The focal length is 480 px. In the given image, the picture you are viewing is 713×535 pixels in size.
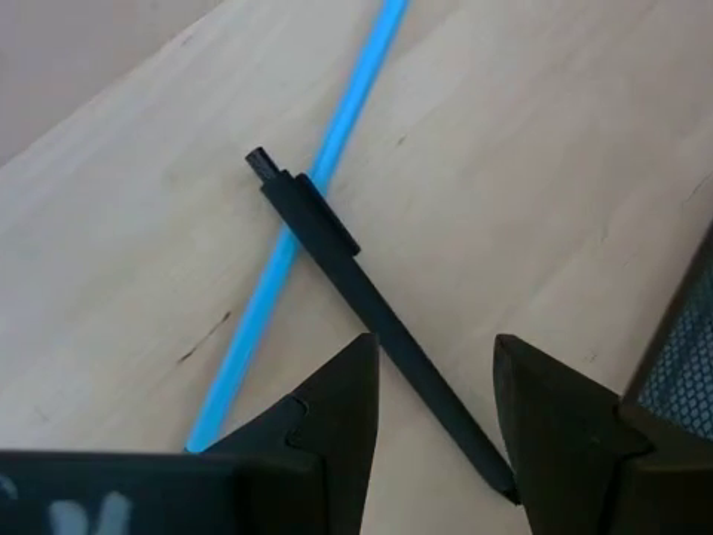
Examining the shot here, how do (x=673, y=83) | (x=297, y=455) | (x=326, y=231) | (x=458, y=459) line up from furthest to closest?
1. (x=673, y=83)
2. (x=458, y=459)
3. (x=326, y=231)
4. (x=297, y=455)

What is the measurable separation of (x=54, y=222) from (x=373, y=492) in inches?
5.00

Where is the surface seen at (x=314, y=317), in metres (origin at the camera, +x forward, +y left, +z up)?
(0.153, 0.013, -0.016)

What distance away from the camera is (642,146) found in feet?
0.59

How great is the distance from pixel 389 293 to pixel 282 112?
67 mm

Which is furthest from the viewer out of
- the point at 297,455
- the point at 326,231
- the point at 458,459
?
the point at 458,459

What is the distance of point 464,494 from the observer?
162 mm

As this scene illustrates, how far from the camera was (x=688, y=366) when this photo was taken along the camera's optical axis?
165 millimetres

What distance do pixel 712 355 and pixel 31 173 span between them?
225 mm

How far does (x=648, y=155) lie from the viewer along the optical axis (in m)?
0.18

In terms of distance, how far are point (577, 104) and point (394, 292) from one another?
0.321ft

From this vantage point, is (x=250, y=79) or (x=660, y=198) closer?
(x=250, y=79)

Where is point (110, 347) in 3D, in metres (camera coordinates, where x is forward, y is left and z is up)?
(0.142, 0.071, -0.023)

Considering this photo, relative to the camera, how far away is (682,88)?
183mm

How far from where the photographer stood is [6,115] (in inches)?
5.44

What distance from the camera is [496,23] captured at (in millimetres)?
168

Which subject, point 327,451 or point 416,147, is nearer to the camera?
point 327,451

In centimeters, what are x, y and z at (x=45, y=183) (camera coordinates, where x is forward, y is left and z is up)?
(14.0, 8.8, 2.4)

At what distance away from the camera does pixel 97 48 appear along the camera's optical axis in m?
0.14

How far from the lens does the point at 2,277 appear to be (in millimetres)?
137

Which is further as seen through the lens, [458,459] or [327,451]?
[458,459]

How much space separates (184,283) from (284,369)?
0.131ft

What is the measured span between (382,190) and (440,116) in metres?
0.03
